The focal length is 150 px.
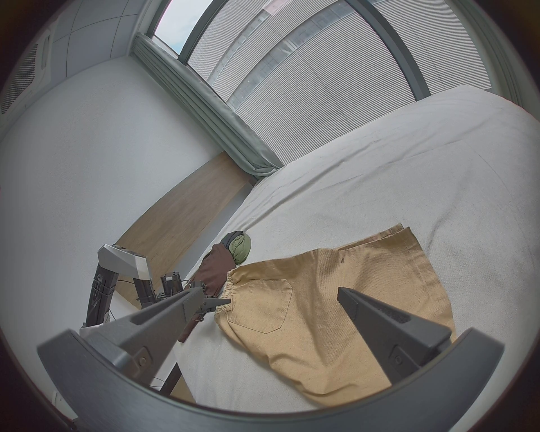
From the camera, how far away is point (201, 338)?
34.2 centimetres

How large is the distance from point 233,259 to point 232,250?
4.1 centimetres

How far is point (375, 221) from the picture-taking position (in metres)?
0.27

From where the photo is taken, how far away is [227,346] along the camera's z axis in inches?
10.73

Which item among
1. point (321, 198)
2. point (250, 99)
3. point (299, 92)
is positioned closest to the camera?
point (321, 198)

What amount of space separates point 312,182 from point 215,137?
1.11 meters

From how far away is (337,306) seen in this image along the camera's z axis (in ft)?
0.62

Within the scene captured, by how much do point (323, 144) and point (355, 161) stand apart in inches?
27.73

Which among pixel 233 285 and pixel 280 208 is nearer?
pixel 233 285

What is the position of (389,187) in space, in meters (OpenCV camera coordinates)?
(0.304, -0.075, 0.303)

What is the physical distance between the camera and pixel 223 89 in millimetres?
1045

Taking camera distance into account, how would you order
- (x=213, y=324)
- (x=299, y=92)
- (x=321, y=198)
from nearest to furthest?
(x=213, y=324) → (x=321, y=198) → (x=299, y=92)

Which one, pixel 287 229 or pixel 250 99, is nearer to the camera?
pixel 287 229

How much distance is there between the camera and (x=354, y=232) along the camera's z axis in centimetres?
29.5

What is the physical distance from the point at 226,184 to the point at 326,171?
0.92 meters

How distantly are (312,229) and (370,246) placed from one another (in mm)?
191

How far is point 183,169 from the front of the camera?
3.495ft

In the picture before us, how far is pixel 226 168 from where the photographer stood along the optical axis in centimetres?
131.2

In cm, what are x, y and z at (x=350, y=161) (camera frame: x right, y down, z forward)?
(33.2, -22.6, 53.3)

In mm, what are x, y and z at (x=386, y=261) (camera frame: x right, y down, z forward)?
(191, 73, 194)

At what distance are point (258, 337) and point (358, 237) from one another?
27.7 centimetres

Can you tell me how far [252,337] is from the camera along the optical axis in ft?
0.72

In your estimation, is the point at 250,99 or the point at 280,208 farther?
the point at 250,99
